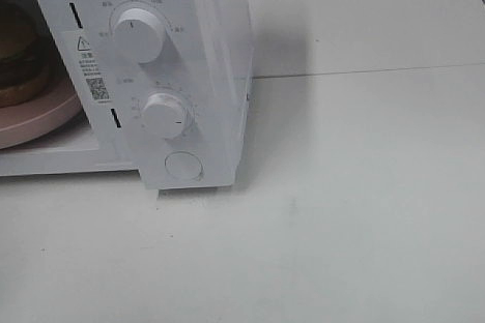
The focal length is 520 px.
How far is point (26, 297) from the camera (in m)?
0.46
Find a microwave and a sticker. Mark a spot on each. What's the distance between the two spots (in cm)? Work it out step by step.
Microwave: at (149, 98), depth: about 44.3 cm
Sticker: at (80, 47), depth: about 41.3 cm
Difference across the image: about 5.6 cm
Depth difference = 44.3 - 41.3 = 3.0 cm
Distance = sqrt(difference across the image^2 + depth difference^2) = sqrt(5.6^2 + 3.0^2) = 6.4 cm
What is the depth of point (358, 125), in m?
0.61
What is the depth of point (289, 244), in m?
0.48
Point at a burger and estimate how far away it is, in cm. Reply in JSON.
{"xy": [16, 67], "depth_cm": 54.9}
